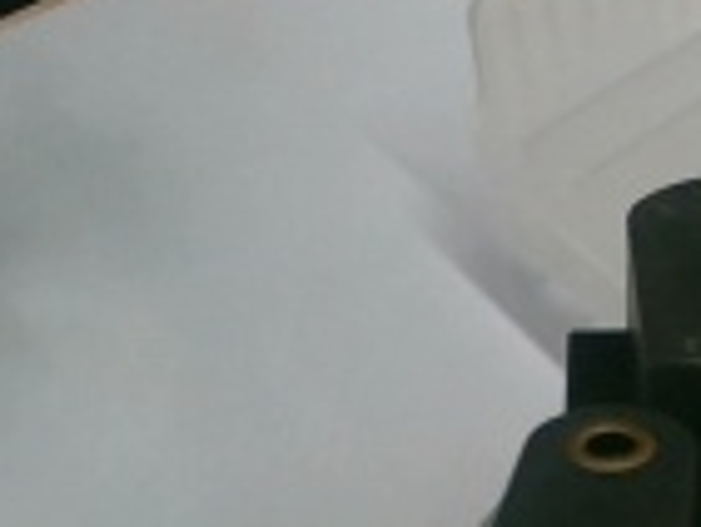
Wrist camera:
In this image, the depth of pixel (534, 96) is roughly 367 mm.
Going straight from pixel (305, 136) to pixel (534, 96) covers 118 mm.
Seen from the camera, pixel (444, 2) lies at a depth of 493 mm.
